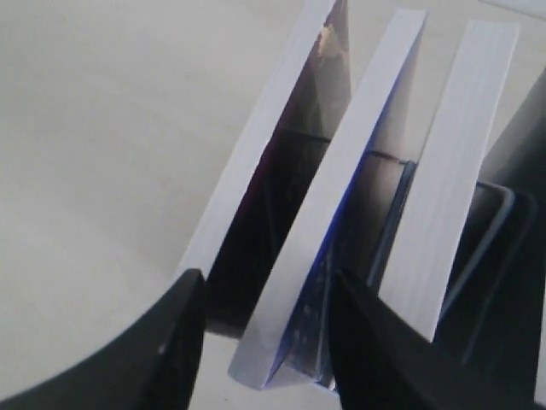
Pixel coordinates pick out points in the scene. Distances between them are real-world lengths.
distance from the point at x=269, y=188 to the point at x=286, y=155 is roughly 1.7 centimetres
distance from the point at x=46, y=391 to the point at x=164, y=85 is roughly 39.4 centimetres
distance from the point at x=26, y=194 to the point at x=384, y=335 is roughly 40.3 centimetres
